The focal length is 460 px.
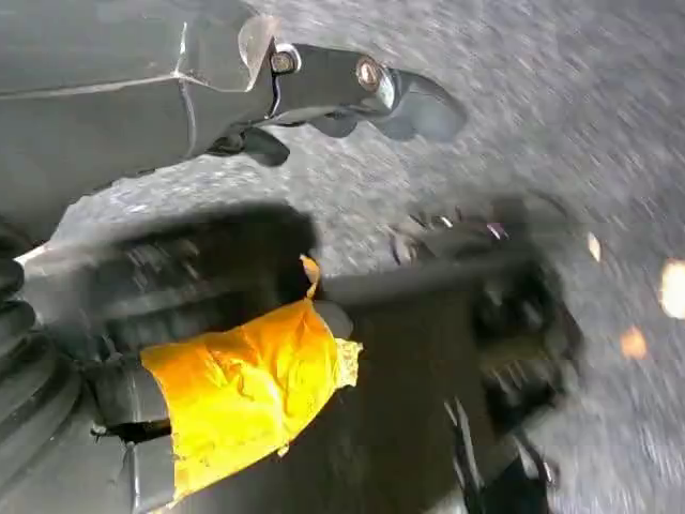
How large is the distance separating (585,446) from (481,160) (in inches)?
10.89

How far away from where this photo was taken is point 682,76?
1.047 ft

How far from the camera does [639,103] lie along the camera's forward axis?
1.104ft

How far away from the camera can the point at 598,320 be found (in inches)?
15.12

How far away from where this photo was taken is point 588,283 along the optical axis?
382mm

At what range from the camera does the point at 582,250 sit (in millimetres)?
377

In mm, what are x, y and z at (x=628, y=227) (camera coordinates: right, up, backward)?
(225, 23, -356)

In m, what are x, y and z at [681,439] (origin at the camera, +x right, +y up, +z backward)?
(0.278, -0.150, -0.367)

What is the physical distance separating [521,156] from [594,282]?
4.77 inches

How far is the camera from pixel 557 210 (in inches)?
14.94

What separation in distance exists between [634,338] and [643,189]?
123 millimetres

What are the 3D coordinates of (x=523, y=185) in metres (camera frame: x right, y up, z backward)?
(0.154, 0.060, -0.389)

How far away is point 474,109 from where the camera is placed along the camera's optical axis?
1.300ft

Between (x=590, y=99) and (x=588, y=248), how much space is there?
0.388 feet

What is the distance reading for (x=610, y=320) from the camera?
0.379m

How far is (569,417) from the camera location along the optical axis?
415 millimetres

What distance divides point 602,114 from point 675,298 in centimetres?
15.4
